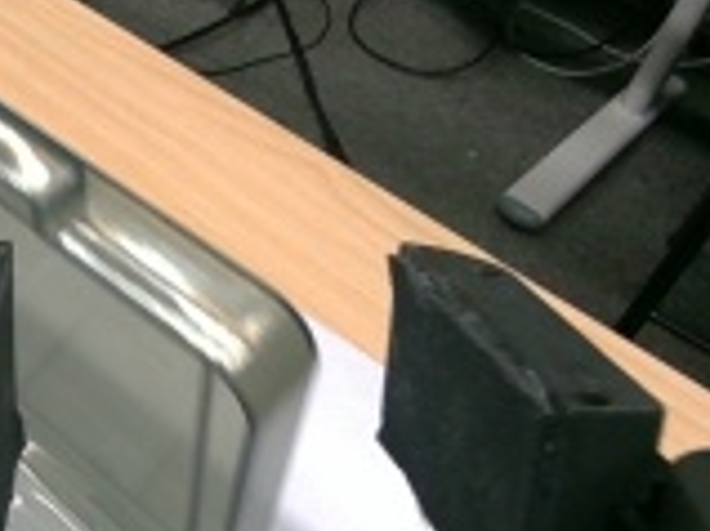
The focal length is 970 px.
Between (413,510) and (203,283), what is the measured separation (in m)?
0.202

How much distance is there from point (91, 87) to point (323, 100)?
3.610 ft

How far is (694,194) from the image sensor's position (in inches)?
61.72

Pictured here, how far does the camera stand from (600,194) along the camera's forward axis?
4.971 ft

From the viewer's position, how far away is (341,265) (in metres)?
0.386

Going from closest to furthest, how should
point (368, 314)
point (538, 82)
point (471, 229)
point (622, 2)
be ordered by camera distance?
point (368, 314)
point (471, 229)
point (538, 82)
point (622, 2)

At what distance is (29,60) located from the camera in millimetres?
424

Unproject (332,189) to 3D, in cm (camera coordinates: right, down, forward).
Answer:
(-1.1, -3.2, 41.5)

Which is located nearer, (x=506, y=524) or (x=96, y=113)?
(x=506, y=524)

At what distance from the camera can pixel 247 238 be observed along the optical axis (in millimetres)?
383

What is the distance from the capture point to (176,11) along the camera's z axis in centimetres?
157.7

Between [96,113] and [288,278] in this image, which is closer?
[288,278]

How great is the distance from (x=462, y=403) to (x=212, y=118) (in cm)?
35.5

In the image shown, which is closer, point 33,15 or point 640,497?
point 640,497

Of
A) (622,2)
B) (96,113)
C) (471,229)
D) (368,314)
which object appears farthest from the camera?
(622,2)

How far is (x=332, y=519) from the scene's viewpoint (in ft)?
0.924

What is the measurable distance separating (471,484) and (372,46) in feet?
5.193

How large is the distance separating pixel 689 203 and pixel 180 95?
4.068 feet

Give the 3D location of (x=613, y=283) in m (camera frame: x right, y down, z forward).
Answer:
(0.328, 0.024, 1.394)

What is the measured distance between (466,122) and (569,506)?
149.5cm

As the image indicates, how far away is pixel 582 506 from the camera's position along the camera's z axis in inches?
3.10

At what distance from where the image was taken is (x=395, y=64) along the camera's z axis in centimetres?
160.9

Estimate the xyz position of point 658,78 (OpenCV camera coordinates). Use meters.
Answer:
(0.434, -0.279, 1.580)
